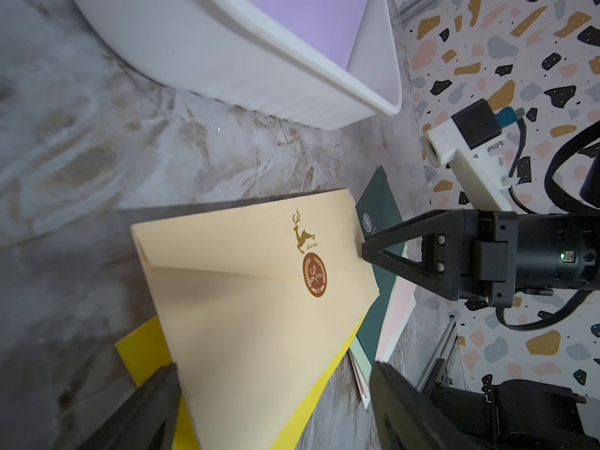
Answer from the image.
**Seen from the camera, is the motion right or left when the hand shifts sideways from where the yellow envelope at (x=143, y=346) is to where the cream envelope at (x=252, y=307) is? Return JSON.**
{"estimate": "right"}

**Would it be wrong to deny that the yellow envelope at (x=143, y=346) is to the left of the cream envelope at (x=252, y=307), from the camera's perspective? Return JSON.**
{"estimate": "yes"}

